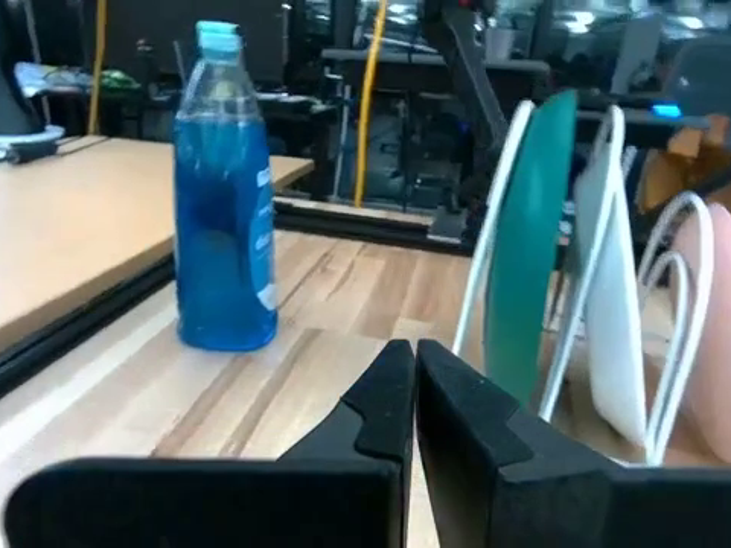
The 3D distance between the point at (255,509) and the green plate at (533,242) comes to 0.280 m.
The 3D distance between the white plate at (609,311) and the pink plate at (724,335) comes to 0.076 m.
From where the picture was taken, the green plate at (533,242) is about 0.291 m away.
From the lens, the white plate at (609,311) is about 0.307 m away.
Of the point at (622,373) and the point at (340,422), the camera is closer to the point at (340,422).
